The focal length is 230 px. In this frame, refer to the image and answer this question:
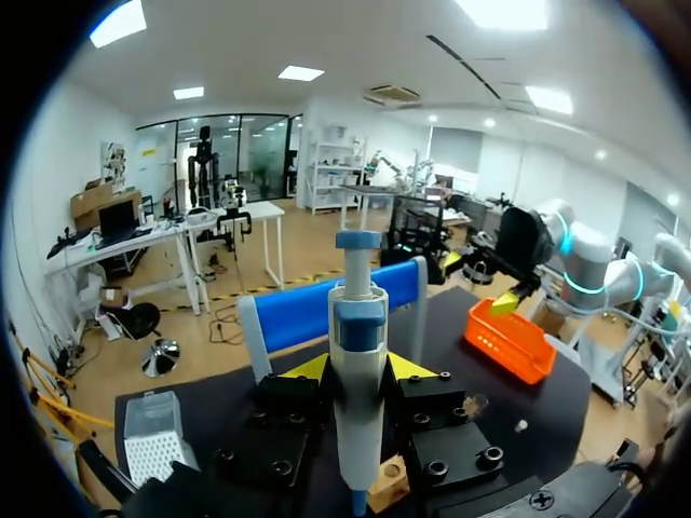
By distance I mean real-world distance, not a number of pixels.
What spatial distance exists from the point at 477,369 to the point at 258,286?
2007 mm

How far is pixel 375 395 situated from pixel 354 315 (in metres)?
0.048

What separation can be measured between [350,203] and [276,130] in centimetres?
269.4

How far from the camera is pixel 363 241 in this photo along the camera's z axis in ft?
0.330

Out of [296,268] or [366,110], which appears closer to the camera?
[296,268]

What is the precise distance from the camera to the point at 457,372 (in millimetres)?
482

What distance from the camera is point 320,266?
2.549 meters

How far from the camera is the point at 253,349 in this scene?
0.753 feet

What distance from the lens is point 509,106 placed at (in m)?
2.292

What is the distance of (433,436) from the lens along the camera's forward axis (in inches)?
2.43

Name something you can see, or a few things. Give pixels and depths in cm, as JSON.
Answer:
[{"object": "pipette", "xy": [356, 368], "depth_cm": 10.0}]

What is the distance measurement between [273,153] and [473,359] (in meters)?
5.856

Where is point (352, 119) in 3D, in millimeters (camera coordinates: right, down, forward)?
(-69, -3277, 4228)

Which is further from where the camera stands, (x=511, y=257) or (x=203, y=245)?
(x=203, y=245)

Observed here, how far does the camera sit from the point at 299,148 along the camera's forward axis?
4.362m

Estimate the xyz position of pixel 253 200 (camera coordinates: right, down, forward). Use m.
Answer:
(-2.562, -1.730, 5.144)

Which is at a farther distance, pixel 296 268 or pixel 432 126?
pixel 432 126

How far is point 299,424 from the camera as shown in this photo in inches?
2.78
